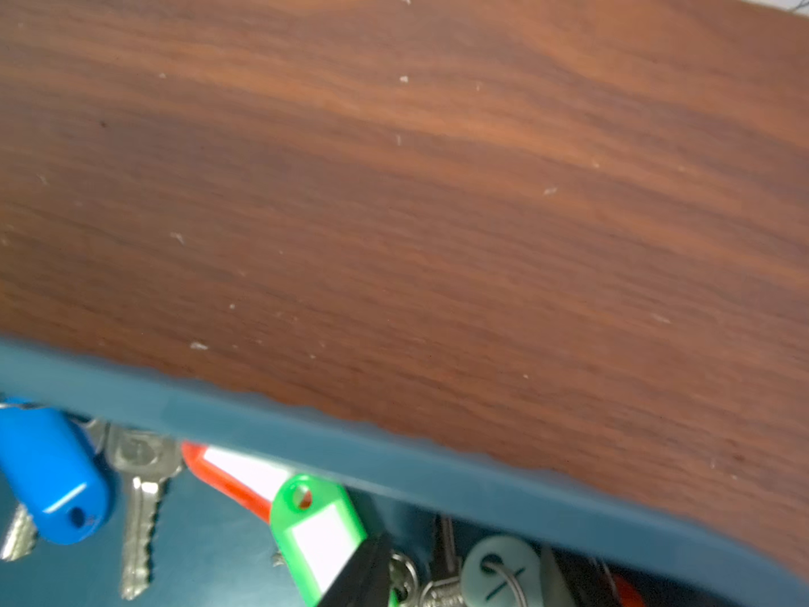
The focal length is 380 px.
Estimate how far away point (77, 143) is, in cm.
13.0
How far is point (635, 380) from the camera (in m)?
0.115
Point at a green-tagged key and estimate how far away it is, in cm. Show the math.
Pixel: (316, 524)
Edges: (281, 553), (358, 517)
Apparent span = √((358 − 281)² + (553 − 517)²) = 85 px
Actual span ≈ 2.3 cm
Depth = focal length × actual span / apparent span = 380 × 2.3 / 85 = 10.3 cm
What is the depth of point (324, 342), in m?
0.120
